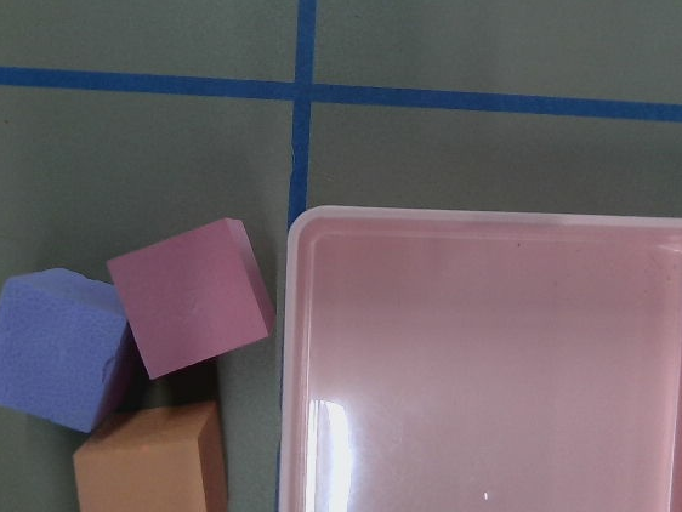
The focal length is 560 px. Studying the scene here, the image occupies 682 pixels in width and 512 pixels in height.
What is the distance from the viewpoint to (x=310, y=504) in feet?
1.058

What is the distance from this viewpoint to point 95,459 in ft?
0.829

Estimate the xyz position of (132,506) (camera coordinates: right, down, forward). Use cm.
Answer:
(-9.6, 11.6, 25.5)

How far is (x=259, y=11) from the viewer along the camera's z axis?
309 mm

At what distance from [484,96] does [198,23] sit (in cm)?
16.5

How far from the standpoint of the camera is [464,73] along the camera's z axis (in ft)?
1.043

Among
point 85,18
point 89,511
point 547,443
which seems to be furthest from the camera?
point 547,443

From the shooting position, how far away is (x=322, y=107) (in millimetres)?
314

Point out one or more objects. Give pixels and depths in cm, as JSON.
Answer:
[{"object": "pink tray", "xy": [494, 381], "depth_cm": 32.5}]

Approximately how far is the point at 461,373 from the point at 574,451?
0.268ft

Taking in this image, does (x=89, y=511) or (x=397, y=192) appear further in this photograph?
(x=397, y=192)

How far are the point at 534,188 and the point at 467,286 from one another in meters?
0.068

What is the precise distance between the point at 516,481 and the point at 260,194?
22.2 cm

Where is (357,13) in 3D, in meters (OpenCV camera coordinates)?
(0.009, -0.135, 0.312)

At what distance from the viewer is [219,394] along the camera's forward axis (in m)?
0.319

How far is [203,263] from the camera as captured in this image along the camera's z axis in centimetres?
25.6

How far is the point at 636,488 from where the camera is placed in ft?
1.093
